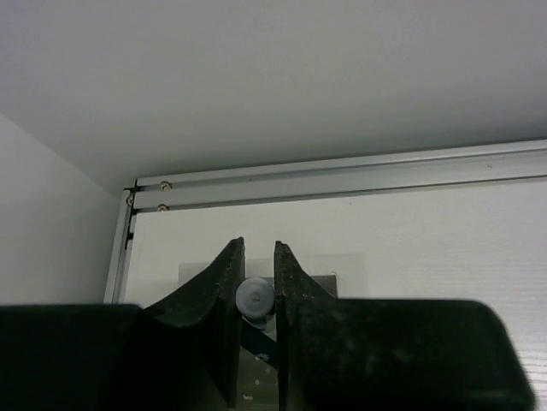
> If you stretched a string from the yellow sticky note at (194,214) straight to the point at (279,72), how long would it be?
I can't see the yellow sticky note here.
> I need the actual distance from the point at (201,103) to the point at (366,28), not the on-screen one.
0.158 m.
> Does this frame include the back rail? (yes/no)
Yes.
